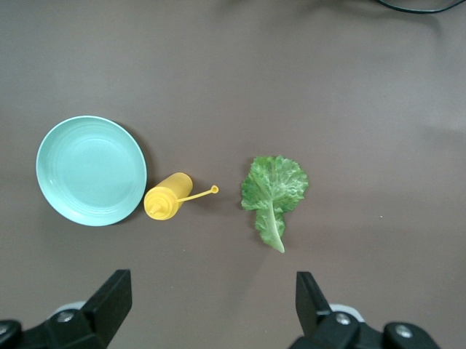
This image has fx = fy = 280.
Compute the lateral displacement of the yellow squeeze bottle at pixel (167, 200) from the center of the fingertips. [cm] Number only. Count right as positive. -7.8
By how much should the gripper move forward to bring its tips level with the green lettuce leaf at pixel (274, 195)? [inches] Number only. 13.5
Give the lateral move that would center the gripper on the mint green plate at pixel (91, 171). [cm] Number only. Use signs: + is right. -25.1
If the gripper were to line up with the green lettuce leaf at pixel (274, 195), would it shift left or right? right
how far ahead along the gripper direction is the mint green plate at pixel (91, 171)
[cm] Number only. 36.2
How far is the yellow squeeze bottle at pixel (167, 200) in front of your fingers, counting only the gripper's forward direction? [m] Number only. 0.219
